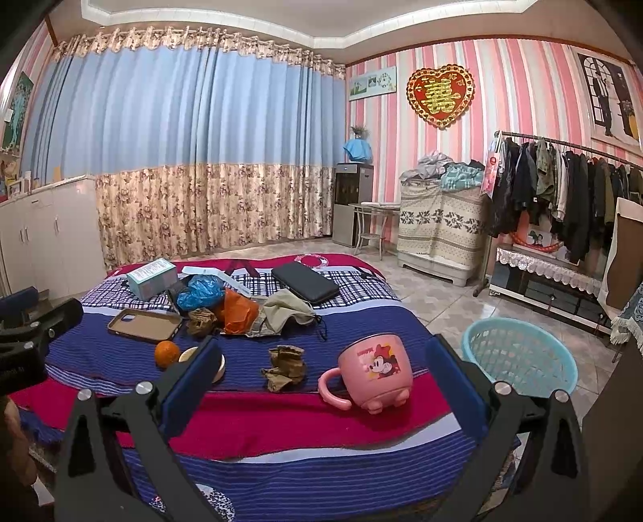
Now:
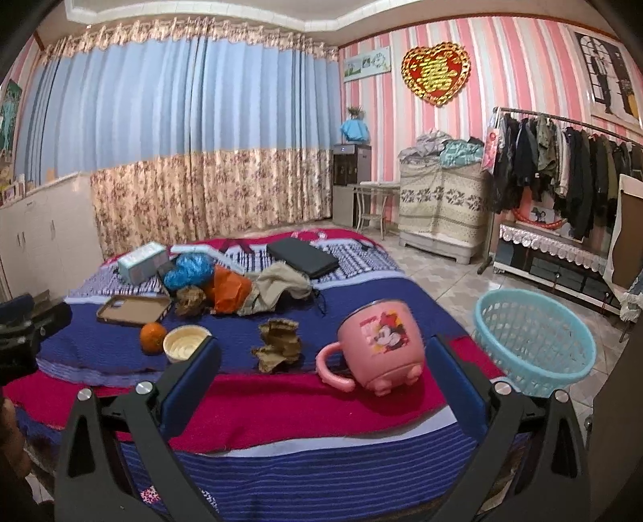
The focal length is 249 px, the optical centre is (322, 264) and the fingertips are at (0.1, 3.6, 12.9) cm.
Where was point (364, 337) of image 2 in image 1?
[361, 365]
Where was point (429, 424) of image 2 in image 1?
[414, 439]
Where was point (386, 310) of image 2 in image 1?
[381, 343]
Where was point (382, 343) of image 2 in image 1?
[376, 370]
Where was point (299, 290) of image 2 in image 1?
[303, 317]
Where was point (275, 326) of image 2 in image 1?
[283, 351]
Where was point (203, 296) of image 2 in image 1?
[214, 318]
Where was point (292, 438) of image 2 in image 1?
[297, 448]
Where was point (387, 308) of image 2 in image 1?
[382, 340]
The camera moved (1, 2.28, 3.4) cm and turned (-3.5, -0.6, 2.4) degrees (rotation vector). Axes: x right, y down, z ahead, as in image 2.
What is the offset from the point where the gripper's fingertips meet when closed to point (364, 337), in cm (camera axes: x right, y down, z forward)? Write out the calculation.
In image 1: (361, 365)
Lens distortion: small
Corrected for the turn = (361, 365) rotated by (3.5, 0.6, -2.4) degrees = (367, 346)
Shift in y = 346 − 337 = 9 px, too small to triangulate
Estimated depth ≈ 20.6 cm
Right of the camera ≈ 3.6 cm
Down from the camera ≈ 6.4 cm
Offset = (right, down, depth) − fingertips = (3.6, 6.4, 20.6) − (0.1, 3.6, 12.9) = (3.5, 2.8, 7.7) cm
Between the fingers? no
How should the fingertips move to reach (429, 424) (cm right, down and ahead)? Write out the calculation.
In image 1: (414, 439)
Lens distortion: too large to triangulate
Estimated depth ≈ 16.8 cm
Right of the camera ≈ 9.3 cm
Down from the camera ≈ 14.0 cm
Offset = (right, down, depth) − fingertips = (9.3, 14.0, 16.8) − (0.1, 3.6, 12.9) = (9.2, 10.4, 3.9) cm
Between the fingers? no
